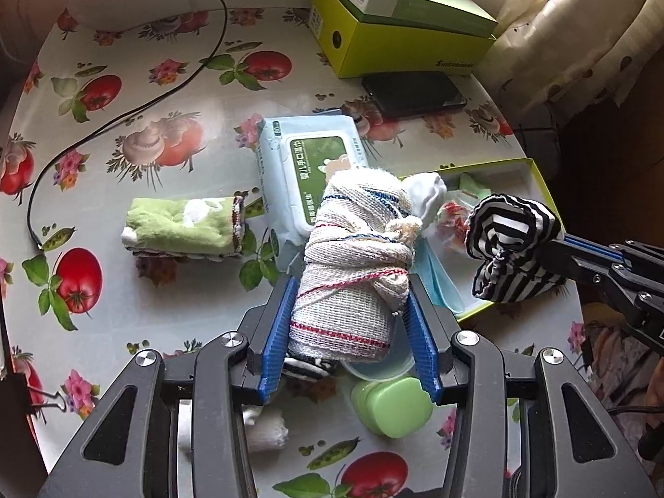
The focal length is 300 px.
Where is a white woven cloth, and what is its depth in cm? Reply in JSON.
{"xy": [359, 252], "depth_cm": 10.2}
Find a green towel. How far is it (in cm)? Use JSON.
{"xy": [193, 228], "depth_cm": 22.2}
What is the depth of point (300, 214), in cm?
22.3
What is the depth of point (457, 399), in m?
0.065
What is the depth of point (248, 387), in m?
0.065
